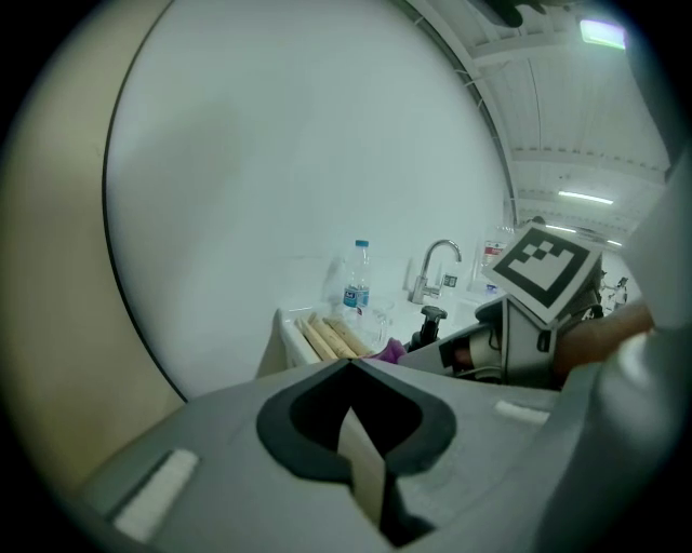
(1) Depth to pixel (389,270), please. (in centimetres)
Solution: The depth is 57.2 centimetres.
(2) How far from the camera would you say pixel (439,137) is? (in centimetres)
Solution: 60.8 centimetres, roughly.
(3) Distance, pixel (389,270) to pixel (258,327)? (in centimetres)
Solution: Around 44.7 centimetres.
